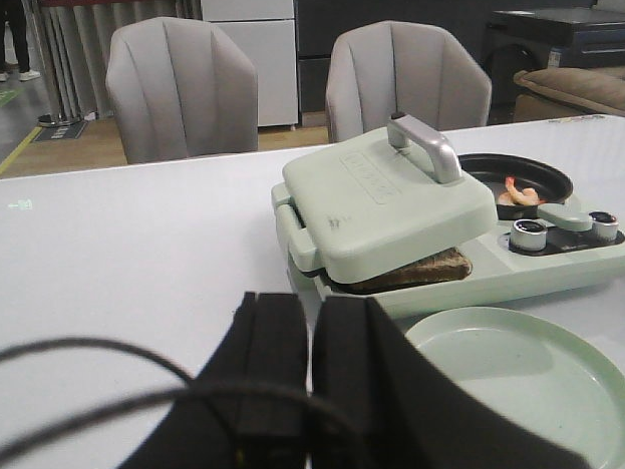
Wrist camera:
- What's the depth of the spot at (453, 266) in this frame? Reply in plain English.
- In this image, the depth of the spot at (453, 266) is roughly 44.8 centimeters.
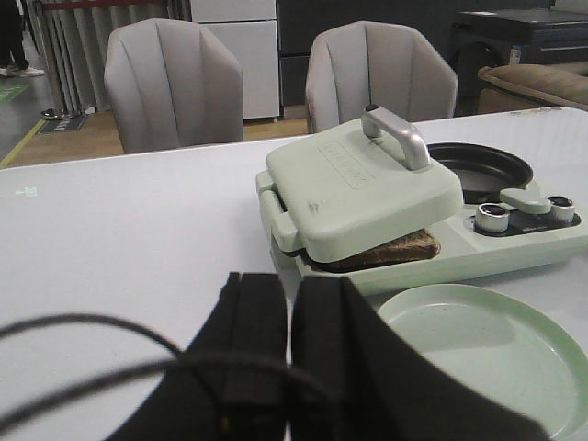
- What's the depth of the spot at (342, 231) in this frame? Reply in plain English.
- In this image, the depth of the spot at (342, 231) is roughly 42.4 centimeters.
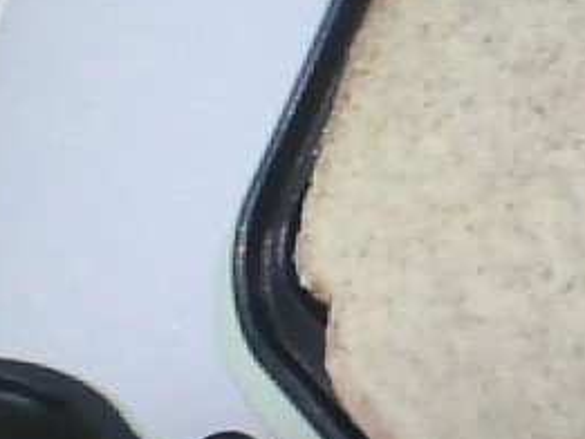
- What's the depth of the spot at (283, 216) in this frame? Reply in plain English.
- In this image, the depth of the spot at (283, 216) is roughly 22.0 centimeters.
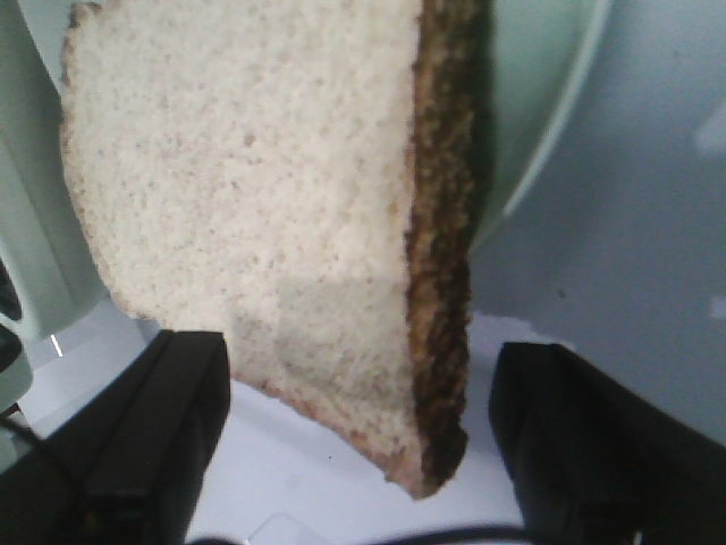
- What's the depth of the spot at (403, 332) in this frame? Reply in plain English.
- In this image, the depth of the spot at (403, 332) is roughly 9.7 centimeters.
